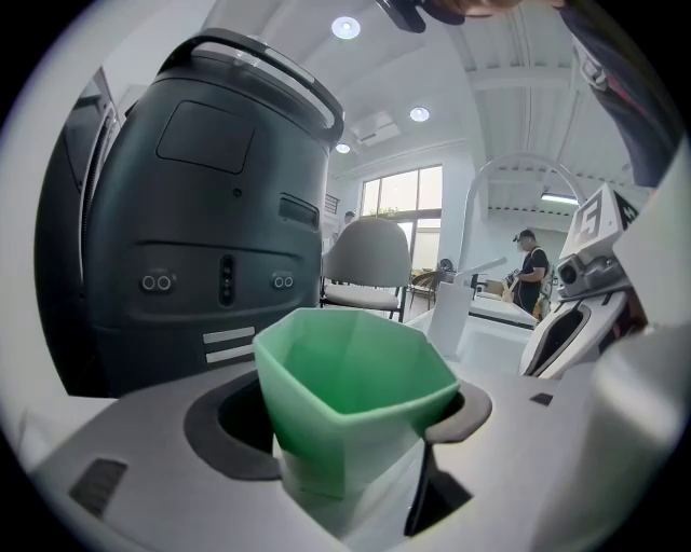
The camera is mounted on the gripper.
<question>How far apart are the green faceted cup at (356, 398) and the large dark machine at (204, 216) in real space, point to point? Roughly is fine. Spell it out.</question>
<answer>thirty-one centimetres</answer>
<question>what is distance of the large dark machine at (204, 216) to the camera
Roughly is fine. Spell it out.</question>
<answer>twenty centimetres</answer>
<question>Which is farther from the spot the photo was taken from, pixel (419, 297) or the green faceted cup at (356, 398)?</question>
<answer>pixel (419, 297)</answer>
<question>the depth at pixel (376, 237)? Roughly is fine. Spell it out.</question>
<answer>sixty-two centimetres</answer>
